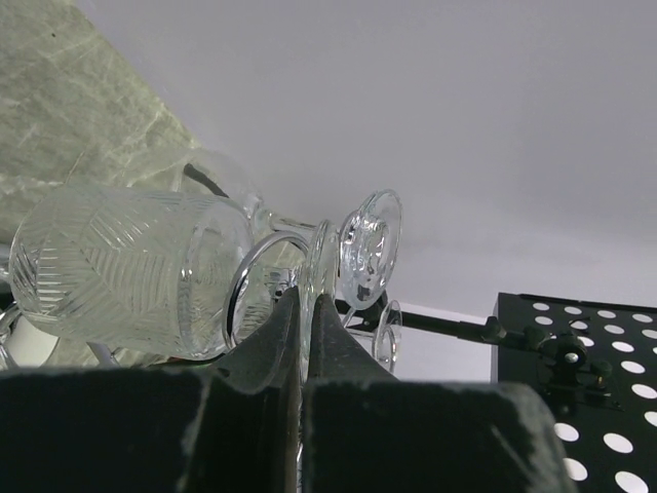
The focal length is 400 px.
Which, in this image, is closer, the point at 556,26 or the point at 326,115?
the point at 556,26

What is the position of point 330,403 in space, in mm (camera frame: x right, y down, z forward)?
(0, 13, 33)

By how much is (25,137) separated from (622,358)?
685mm

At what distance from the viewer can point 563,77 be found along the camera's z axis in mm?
362

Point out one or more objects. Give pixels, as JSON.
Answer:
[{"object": "wine glass", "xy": [113, 272]}]

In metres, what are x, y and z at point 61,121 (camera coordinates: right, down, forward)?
(-0.261, -0.125, 0.389)

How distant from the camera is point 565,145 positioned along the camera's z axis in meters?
0.44

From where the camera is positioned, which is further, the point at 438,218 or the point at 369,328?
the point at 438,218

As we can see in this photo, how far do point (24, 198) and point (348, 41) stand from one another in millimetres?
334

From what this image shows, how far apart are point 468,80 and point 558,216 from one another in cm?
28.8

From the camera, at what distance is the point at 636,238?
0.57 meters

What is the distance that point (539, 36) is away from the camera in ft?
1.07

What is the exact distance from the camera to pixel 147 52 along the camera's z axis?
436 mm

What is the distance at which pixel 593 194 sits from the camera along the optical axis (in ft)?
1.66

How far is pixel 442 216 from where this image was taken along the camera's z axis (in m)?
0.65

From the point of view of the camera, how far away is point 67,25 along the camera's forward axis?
38.3 cm

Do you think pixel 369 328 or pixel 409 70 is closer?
pixel 409 70

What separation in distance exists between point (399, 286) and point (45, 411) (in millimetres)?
997
